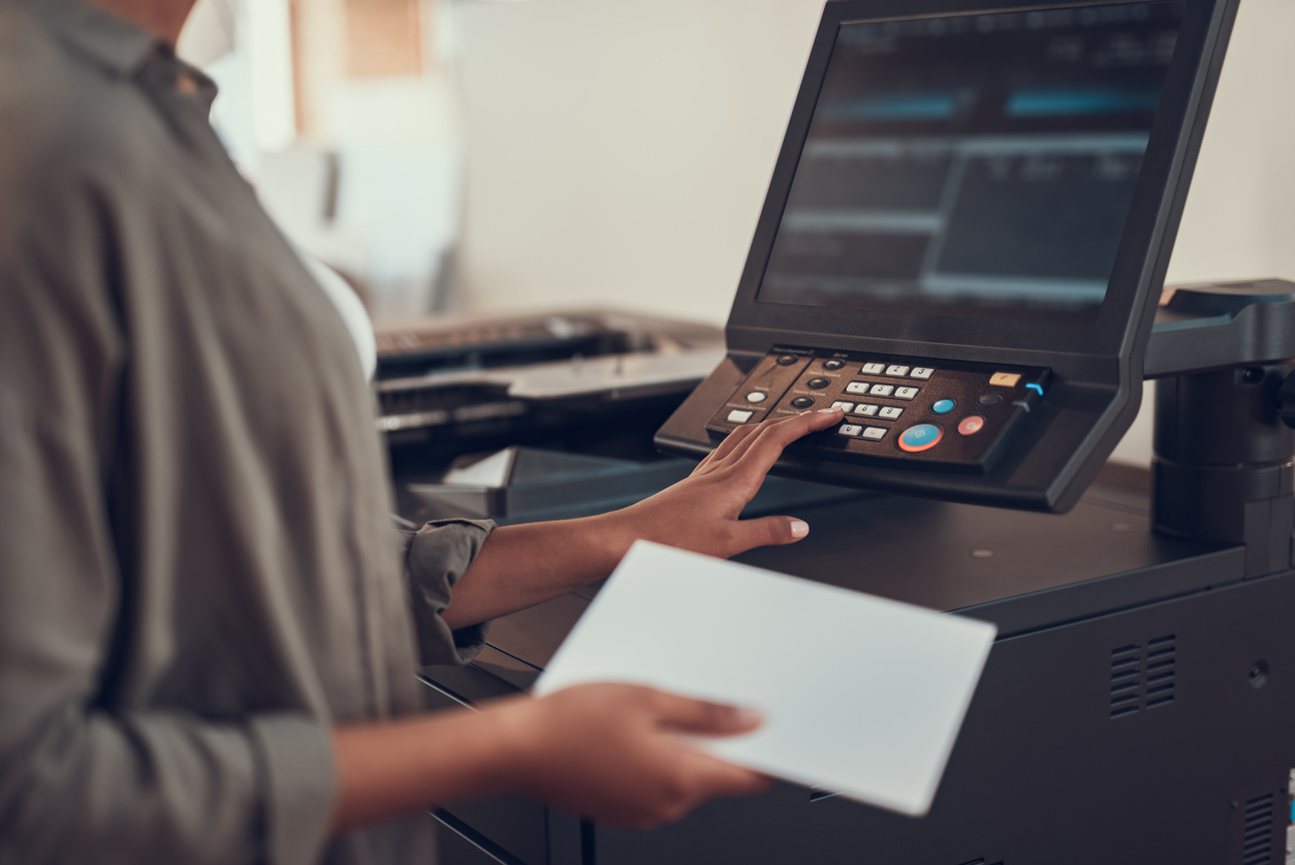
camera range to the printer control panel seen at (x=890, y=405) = 142 cm
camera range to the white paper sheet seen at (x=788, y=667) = 113 cm
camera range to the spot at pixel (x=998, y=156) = 169 cm
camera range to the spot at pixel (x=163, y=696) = 106 cm
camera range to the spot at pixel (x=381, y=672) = 112 cm
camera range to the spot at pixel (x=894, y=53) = 165 cm
